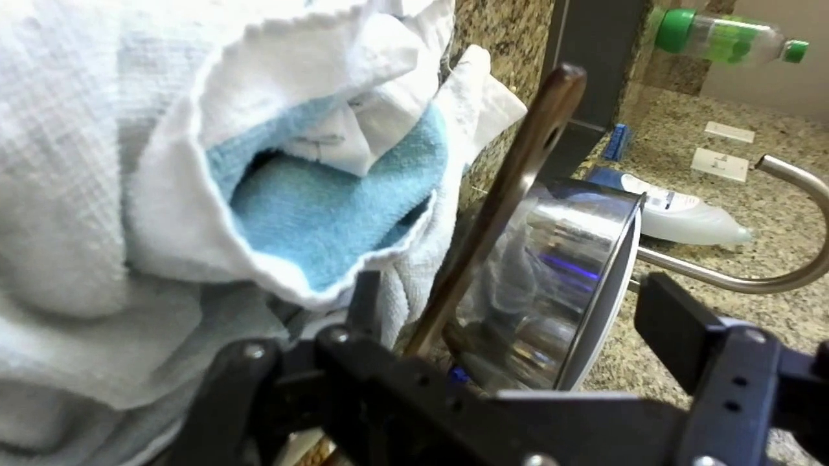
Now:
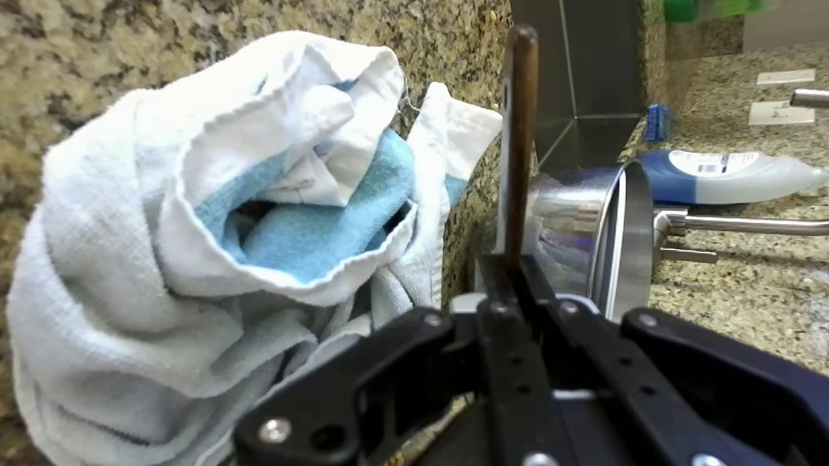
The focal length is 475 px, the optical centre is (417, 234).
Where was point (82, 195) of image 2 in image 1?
[14, 90]
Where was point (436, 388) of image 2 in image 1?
on the gripper
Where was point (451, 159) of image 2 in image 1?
[462, 138]
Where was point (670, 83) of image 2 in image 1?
[637, 106]
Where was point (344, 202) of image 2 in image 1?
[365, 172]
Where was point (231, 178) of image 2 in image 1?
[263, 120]
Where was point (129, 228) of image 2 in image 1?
[91, 166]
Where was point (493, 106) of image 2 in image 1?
[512, 88]
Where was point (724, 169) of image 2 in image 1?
[667, 206]
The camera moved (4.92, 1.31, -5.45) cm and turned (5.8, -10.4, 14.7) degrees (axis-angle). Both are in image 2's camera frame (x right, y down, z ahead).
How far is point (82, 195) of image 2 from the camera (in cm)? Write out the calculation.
Same point in image 1: (14, 90)
Lens distortion: small
Without the rotation = (14, 90) rotated by (-5.8, 10.4, -14.7) degrees = (134, 236)
Disparity in x = 134 - 82 = 52 px
Pixels from centre = 134 - 417 = -283 px
Depth = (focal length * move right - pixels from centre * move ahead) / disparity = (475 * 4.92 - (-283) * (-5.45)) / 52 = (2337 - 1542.35) / 52 = 794.65 / 52 = 15.3 cm
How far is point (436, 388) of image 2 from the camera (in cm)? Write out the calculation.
Same point in image 1: it moves with the camera, so can't triangulate
Depth by eye ~ 12.4 cm
